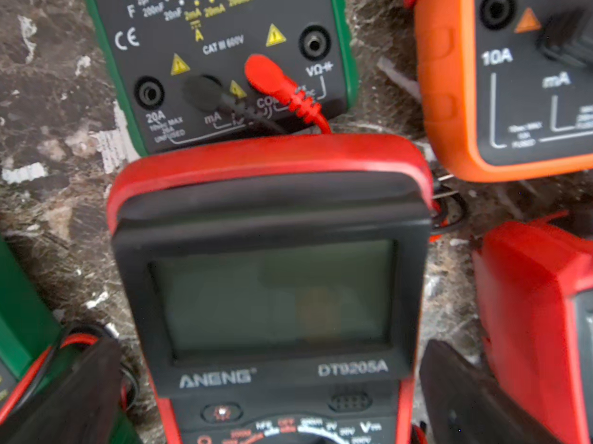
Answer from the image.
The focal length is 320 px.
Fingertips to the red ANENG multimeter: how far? 0.9 inches.
